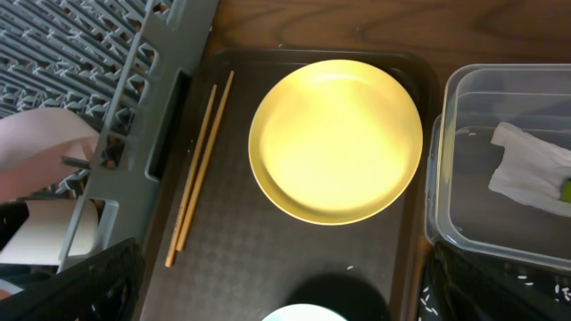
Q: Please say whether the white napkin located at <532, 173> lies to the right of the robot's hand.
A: Yes.
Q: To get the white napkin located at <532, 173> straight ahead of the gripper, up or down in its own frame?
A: Down.
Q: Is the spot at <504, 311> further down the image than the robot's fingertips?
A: Yes.
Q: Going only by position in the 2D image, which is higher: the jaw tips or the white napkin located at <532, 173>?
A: The white napkin located at <532, 173>.
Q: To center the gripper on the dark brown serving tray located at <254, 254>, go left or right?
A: Left.
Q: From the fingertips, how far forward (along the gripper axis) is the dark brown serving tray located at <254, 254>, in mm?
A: 179 millimetres.
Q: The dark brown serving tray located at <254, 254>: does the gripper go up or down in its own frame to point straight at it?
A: Down.
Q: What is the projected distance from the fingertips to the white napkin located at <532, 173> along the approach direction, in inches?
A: 6.0 inches.
